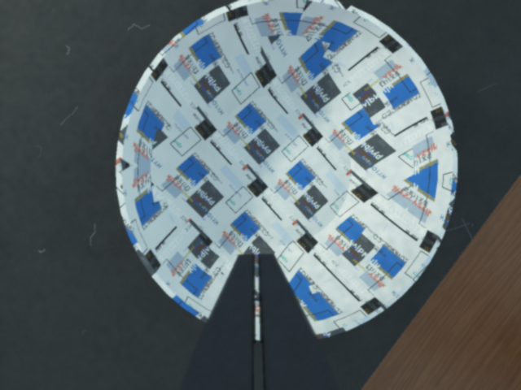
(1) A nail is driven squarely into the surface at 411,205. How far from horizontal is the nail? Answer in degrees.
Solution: 36
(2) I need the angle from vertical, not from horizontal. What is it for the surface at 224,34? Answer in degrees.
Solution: 32
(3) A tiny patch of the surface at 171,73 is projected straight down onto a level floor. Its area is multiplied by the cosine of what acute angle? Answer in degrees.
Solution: 60
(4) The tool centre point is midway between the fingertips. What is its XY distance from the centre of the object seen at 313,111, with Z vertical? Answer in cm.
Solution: 5
